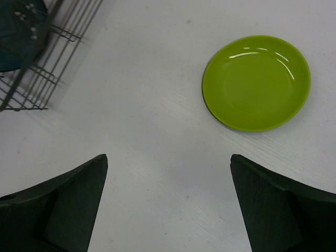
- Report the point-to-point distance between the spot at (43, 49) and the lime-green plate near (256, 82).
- About 47.5 cm
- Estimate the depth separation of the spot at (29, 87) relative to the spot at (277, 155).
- About 16.8 cm
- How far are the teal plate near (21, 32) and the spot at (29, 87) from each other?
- About 12.1 cm
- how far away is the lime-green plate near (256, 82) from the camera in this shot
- About 32.0 cm
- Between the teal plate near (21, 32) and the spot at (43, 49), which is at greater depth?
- The spot at (43, 49)
